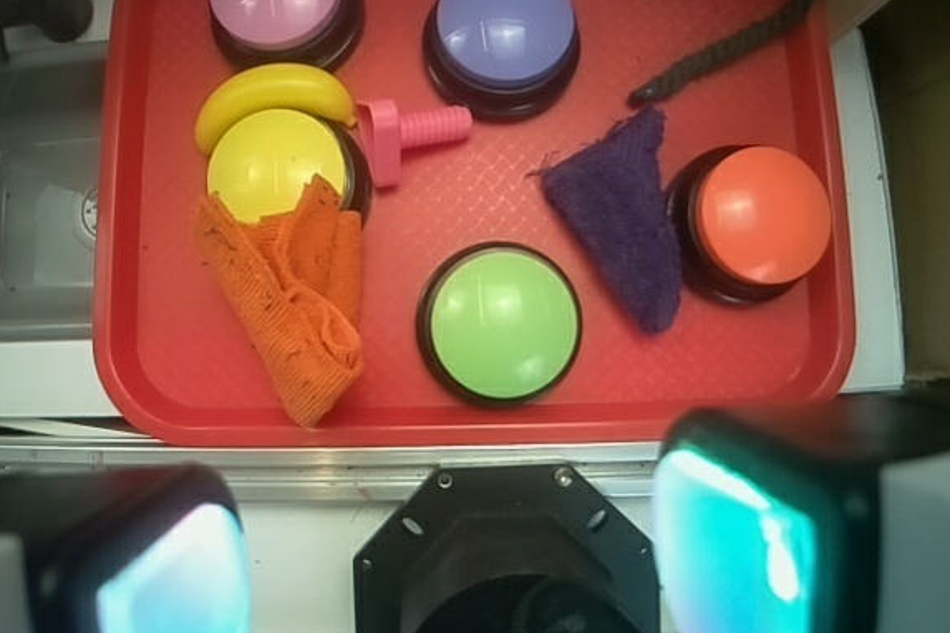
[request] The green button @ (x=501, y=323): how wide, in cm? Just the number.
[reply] 8
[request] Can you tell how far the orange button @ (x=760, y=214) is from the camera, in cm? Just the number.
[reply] 27
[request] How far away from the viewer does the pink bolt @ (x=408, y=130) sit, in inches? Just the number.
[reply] 11
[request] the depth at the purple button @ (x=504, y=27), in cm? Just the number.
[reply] 28
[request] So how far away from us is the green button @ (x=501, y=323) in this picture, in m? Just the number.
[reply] 0.27
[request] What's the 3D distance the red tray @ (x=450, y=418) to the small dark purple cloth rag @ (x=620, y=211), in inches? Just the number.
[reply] 6
